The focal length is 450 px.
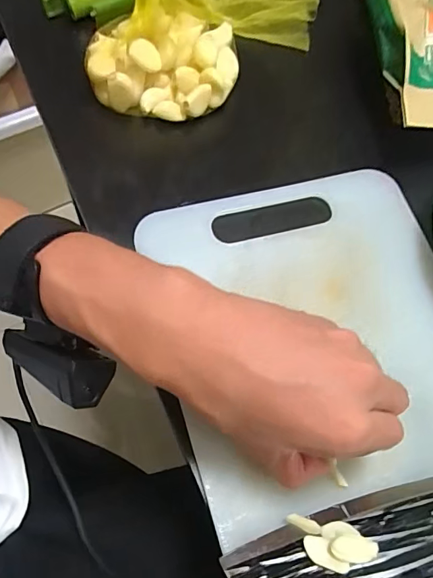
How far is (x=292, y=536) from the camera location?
21.8 centimetres

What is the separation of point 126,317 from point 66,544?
252 mm

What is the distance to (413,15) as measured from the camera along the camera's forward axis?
38.1 cm

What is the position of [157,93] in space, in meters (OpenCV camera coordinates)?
(-0.047, -0.140, 0.384)

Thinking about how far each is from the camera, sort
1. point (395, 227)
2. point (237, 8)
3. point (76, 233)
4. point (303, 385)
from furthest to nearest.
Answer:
point (237, 8)
point (395, 227)
point (76, 233)
point (303, 385)

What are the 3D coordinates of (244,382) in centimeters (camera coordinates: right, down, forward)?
(1.2, 4.3, 19.1)

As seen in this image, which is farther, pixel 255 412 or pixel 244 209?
pixel 244 209

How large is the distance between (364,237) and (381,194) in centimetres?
3.8

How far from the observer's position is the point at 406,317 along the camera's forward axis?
0.32 meters

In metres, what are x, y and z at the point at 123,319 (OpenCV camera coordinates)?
(-0.042, 0.016, 0.198)

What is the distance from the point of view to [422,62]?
371 mm

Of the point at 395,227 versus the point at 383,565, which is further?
the point at 395,227

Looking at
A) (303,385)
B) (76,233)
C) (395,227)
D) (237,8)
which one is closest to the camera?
(303,385)

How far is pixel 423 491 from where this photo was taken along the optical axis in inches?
9.12

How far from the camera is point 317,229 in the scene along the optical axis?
34.4 cm

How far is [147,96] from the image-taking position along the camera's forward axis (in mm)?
381

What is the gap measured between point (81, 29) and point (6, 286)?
0.31 m

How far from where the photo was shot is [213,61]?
0.39 m

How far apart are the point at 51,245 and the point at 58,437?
1.109 ft

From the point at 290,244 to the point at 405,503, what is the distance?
0.615 ft

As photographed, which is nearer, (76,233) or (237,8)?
(76,233)

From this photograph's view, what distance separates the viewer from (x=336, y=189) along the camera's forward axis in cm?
36.2

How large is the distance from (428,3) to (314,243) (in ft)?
0.64
